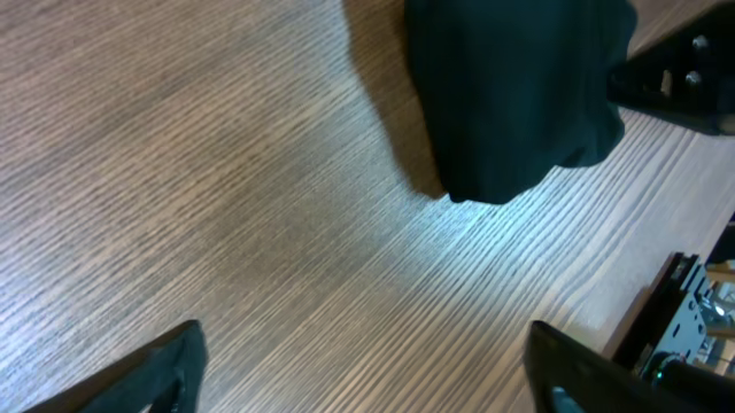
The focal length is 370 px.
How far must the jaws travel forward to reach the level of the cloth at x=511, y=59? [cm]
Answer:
It's 17.5 cm.
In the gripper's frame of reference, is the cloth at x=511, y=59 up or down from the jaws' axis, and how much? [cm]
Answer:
It's 5.4 cm up.
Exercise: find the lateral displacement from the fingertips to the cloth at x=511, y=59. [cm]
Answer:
My estimate is 8.9 cm to the right.
